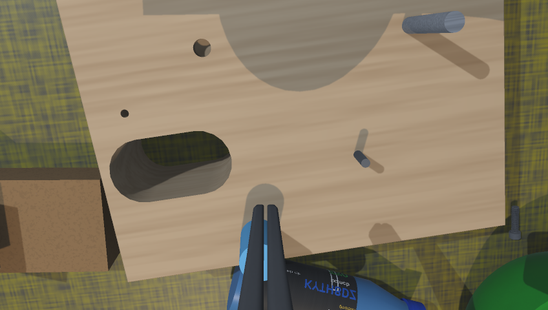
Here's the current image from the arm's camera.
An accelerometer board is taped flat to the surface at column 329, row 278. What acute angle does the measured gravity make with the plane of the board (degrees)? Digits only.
15
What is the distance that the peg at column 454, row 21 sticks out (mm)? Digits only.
51
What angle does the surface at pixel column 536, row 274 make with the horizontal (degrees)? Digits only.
85
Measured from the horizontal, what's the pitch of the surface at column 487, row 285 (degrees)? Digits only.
68
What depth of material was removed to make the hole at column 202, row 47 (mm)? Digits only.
8
